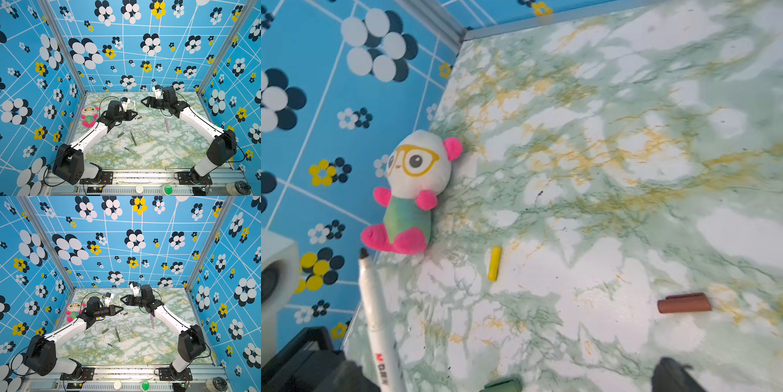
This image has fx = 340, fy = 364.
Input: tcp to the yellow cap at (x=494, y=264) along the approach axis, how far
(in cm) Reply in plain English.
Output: The yellow cap at (x=494, y=264) lies ahead of the gripper tips, along the gripper axis, by 29.0 centimetres.
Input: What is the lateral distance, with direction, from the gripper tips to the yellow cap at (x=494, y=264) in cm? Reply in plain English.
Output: Seen from the wrist camera, the yellow cap at (x=494, y=264) is offset from the fingertips by 0.9 centimetres left.
